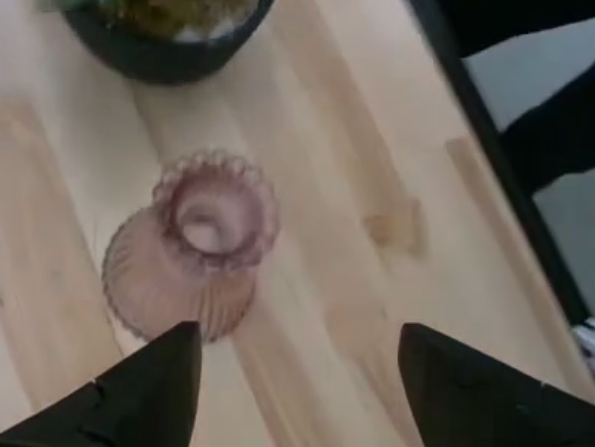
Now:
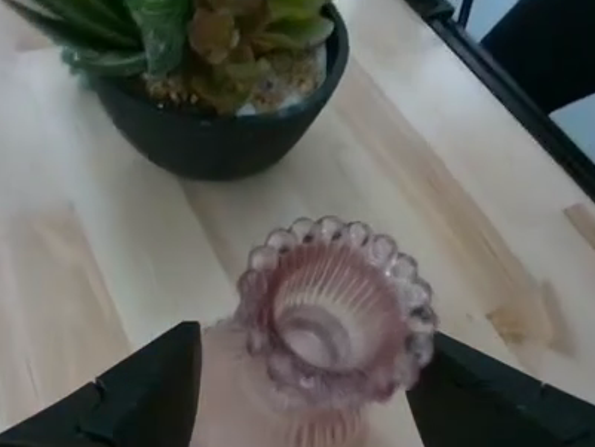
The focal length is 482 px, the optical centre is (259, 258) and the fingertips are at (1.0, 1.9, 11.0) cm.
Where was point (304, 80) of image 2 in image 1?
[237, 7]
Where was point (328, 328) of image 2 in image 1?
[219, 222]
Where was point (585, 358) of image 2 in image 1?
[431, 264]
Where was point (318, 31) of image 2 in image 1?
out of view
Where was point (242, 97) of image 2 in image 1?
[179, 21]
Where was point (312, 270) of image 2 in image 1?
[207, 184]
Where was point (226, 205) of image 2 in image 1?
[165, 106]
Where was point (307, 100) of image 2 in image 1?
[237, 28]
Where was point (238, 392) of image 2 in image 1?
[155, 259]
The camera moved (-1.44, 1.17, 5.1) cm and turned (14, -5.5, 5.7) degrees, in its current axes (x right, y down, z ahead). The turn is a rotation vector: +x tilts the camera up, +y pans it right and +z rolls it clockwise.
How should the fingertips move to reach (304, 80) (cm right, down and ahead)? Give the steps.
In image 1: (237, 7)
Lens distortion: small
Corrected for the turn = (237, 7) rotated by (-14, 5.5, -5.7) degrees = (266, 143)
Parallax in y = 143 - 80 = 63 px
Pixels from centre = 143 - 258 = -115 px
Depth = (focal length × move down - pixels from centre × move ahead) / parallax = (482 × 1.17 - (-115) × 5.1) / 63 = (563.94 - (-586.5)) / 63 = 1150.44 / 63 = 18.3 cm
Right of the camera = (x - centre x) × depth / focal length = (304 - 259) × 18.3 / 482 = 1.7 cm
Down from the camera = (y - centre y) × depth / focal length = (80 - 258) × 18.3 / 482 = -6.8 cm
Offset = (right, down, depth) - fingertips = (1.7, -6.8, 18.3) - (1.0, 1.9, 11.0) = (0.7, -8.7, 7.3) cm
Is that point where the fingertips would close? no
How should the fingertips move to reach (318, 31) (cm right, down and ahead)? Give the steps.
In image 1: out of view, so can't triangulate
Depth ≈ 17.9 cm
Right of the camera = (x - centre x) × depth / focal length = (318 - 259) × 17.9 / 482 = 2.2 cm
Down from the camera = (y - centre y) × depth / focal length = (31 - 258) × 17.9 / 482 = -8.4 cm
Offset = (right, down, depth) - fingertips = (2.2, -8.4, 17.9) - (1.0, 1.9, 11.0) = (1.2, -10.3, 6.9) cm
Is that point where the fingertips would close? no
